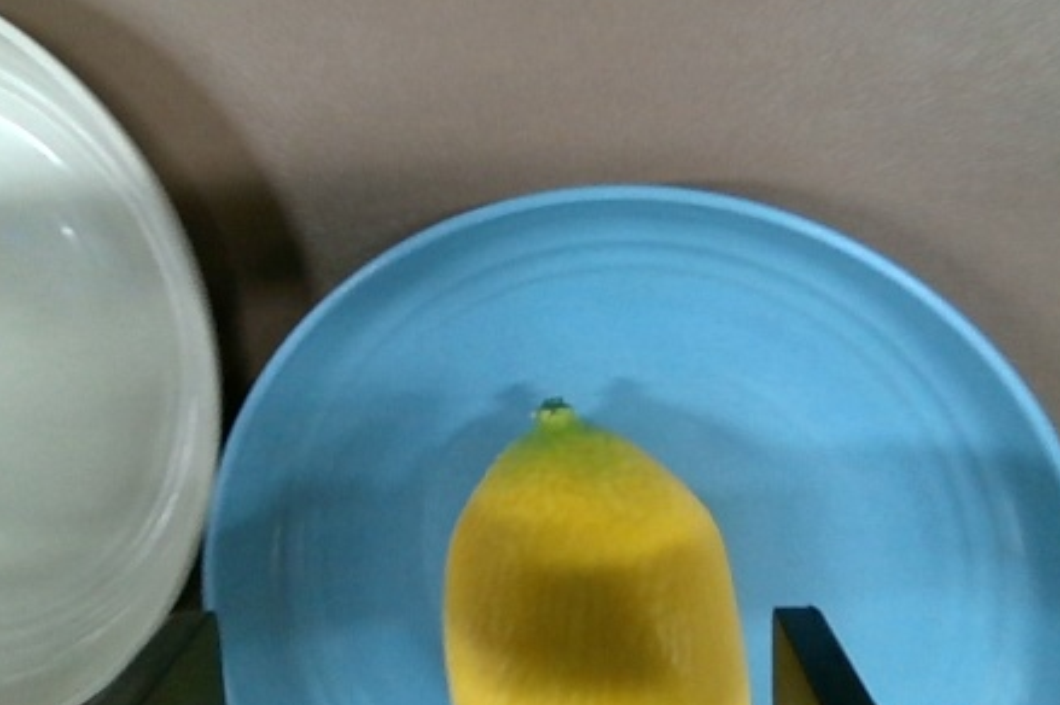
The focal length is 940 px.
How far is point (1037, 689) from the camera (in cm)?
20.2
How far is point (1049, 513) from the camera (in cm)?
19.5
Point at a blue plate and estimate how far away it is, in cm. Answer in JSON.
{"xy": [942, 423], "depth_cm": 20.3}
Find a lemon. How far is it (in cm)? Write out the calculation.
Position in the image: (600, 641)
Edges: (444, 642), (738, 614)
Size in pixels = √((738 − 444)² + (642 − 614)²) = 295 px
Real size ≈ 5.7 cm
Distance = focal length × real size / size in pixels = 940 × 5.7 / 295 = 18.2 cm
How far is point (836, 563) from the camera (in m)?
0.217
